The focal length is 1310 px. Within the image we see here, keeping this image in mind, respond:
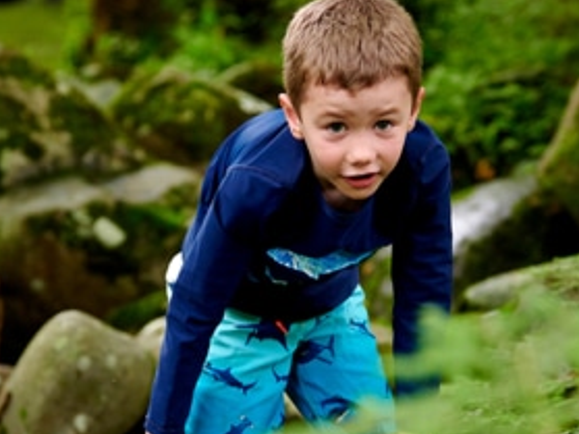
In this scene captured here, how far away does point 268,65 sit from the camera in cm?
774

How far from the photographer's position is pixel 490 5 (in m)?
7.32

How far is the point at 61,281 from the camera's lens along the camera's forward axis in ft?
18.3

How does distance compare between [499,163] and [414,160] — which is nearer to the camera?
[414,160]

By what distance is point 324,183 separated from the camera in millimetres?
2909

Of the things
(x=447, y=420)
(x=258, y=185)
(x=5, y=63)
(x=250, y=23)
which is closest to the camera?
(x=447, y=420)

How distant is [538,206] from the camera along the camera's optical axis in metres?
5.50

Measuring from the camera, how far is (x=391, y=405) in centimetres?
282

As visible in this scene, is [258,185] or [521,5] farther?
[521,5]

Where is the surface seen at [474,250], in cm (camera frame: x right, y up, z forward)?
(75, -14, 540)

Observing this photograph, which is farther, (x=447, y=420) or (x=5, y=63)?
(x=5, y=63)

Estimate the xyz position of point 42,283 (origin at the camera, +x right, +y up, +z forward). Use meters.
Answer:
(-1.06, -0.28, 5.58)

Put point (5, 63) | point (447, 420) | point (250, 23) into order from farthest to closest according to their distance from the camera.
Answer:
point (250, 23), point (5, 63), point (447, 420)

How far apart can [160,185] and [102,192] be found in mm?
269

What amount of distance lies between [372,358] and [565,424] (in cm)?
84

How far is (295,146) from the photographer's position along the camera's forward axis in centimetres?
286

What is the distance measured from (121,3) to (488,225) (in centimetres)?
530

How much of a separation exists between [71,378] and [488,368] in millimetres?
2311

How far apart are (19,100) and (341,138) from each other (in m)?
3.49

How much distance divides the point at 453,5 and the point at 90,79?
2.54m

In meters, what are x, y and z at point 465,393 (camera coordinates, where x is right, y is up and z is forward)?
(0.31, -0.31, 2.33)

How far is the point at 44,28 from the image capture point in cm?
1401

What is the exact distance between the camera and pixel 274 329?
10.2 ft
